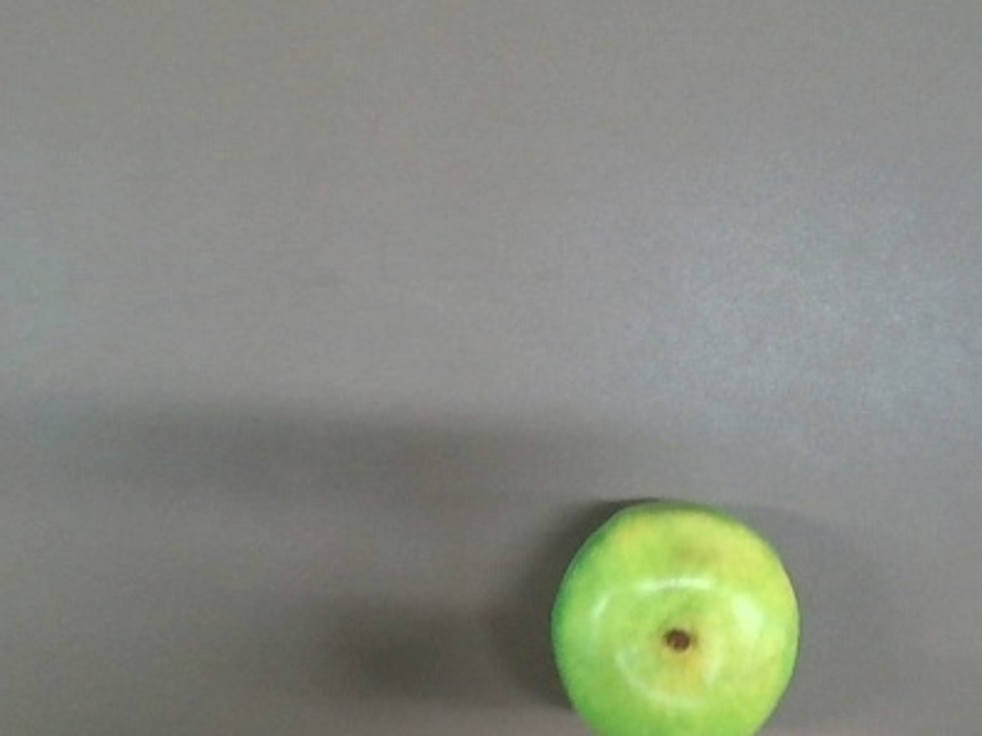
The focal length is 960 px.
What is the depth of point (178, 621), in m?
0.34
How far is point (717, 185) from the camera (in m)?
0.33
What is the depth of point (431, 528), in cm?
34.0
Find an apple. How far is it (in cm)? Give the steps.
Position in the image: (673, 619)
Edges: (559, 591), (792, 669)
Size in the image = √((792 - 559)² + (669 - 591)²) = 246 px
True size ≈ 7.3 cm
Depth = focal length × true size / size in the image = 960 × 7.3 / 246 = 28.5 cm
